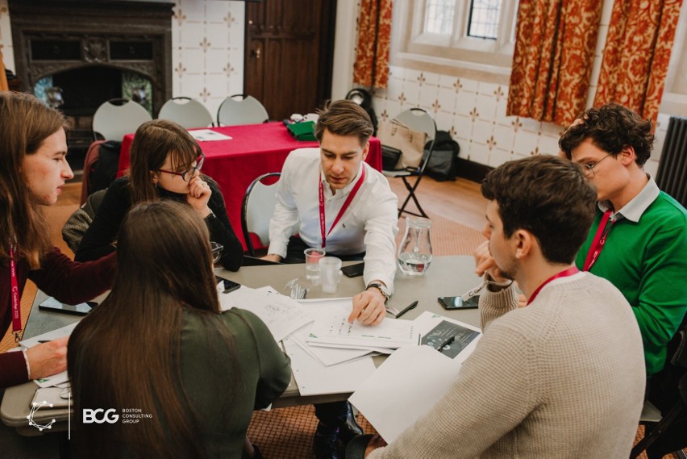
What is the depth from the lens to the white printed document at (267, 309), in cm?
168.7
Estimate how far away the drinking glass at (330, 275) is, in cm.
183.4
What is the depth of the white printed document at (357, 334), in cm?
160.2
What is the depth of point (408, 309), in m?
1.762
